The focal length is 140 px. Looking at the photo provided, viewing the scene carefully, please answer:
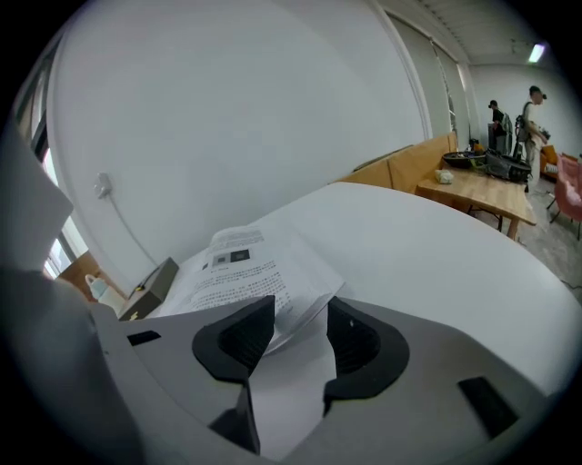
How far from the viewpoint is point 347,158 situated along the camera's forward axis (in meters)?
0.59

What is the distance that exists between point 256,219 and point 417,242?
53.5 centimetres

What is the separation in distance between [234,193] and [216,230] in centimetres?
16.8

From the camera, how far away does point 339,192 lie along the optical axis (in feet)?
1.10

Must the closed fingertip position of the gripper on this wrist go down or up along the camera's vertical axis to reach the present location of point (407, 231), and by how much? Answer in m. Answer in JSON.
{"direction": "up", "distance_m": 0.053}

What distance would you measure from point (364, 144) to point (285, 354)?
0.81 m

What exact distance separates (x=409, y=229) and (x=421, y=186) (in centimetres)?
93.5

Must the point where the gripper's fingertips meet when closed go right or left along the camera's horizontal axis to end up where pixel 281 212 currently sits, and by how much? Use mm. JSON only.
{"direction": "left", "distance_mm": 36}

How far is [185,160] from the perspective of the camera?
0.39 meters

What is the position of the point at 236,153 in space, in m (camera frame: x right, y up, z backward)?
(-0.222, 0.289, -0.445)

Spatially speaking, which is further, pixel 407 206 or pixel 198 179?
pixel 198 179

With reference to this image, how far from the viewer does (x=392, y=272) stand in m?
0.12

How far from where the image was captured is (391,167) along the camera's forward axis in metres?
0.60

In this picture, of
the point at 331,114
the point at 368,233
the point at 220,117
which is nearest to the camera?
the point at 368,233

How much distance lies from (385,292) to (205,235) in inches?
24.38

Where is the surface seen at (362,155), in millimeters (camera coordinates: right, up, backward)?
(332, 381, -605)

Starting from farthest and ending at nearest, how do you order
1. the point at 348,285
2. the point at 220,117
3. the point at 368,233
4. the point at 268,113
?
the point at 268,113
the point at 220,117
the point at 368,233
the point at 348,285

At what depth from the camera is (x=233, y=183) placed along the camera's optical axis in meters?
0.48

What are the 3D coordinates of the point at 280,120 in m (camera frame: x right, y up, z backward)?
(-0.063, 0.428, -0.444)

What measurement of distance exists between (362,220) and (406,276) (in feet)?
0.38

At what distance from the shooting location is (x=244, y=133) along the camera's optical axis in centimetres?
42.4

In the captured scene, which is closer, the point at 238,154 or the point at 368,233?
the point at 368,233

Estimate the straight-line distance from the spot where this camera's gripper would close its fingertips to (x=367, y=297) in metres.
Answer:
0.07

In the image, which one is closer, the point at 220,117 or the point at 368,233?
the point at 368,233

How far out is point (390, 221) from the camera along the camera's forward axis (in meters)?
0.17

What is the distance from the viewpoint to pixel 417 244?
0.403 feet

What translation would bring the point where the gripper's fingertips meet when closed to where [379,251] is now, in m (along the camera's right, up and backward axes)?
(0.102, 0.030, -0.036)
